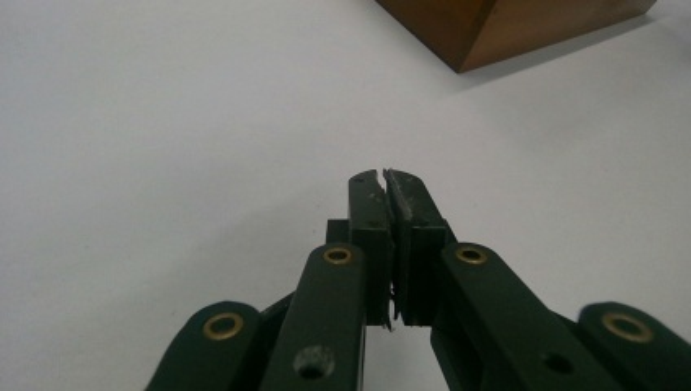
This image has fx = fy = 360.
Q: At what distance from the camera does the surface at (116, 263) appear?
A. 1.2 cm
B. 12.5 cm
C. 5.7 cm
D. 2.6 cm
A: B
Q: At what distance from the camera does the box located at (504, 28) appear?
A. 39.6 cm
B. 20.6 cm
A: B
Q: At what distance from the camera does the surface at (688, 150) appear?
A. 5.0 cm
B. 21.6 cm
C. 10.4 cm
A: B
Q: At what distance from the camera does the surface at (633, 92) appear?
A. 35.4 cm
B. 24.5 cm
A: B
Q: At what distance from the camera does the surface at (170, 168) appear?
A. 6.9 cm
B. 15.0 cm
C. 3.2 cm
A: B
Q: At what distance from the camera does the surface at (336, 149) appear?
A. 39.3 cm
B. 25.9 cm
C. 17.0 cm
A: C
